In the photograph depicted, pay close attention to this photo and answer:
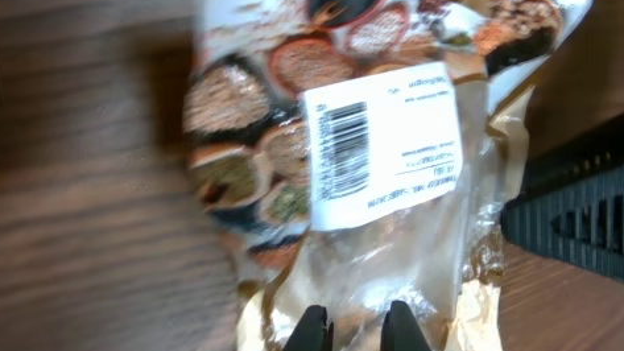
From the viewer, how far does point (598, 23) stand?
0.21m

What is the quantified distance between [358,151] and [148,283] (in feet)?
0.25

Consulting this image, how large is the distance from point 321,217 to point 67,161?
2.68 inches

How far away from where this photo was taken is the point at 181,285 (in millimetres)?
137

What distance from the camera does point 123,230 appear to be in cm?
12.5

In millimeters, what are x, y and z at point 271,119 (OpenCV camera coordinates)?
(-9, -13, 98)

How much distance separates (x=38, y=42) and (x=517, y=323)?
25.2 centimetres

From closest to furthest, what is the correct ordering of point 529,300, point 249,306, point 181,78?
1. point 181,78
2. point 249,306
3. point 529,300

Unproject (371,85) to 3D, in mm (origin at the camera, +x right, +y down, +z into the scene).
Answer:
(15, -22, 104)

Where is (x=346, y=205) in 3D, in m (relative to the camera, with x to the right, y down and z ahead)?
(0.009, 0.007, 0.108)

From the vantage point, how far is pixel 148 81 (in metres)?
0.12

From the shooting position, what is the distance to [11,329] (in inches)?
4.61

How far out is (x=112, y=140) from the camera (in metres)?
0.12

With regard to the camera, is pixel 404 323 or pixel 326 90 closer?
pixel 404 323

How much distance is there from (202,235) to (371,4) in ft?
0.28

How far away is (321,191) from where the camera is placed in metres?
0.10

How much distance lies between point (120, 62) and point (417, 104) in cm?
7.9

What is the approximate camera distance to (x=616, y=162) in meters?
0.14

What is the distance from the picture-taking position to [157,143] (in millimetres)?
124

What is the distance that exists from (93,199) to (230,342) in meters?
0.07

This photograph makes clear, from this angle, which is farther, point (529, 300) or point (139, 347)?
point (529, 300)

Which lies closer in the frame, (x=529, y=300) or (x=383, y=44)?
(x=383, y=44)

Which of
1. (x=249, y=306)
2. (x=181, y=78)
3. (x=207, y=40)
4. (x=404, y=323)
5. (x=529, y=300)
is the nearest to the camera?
(x=404, y=323)
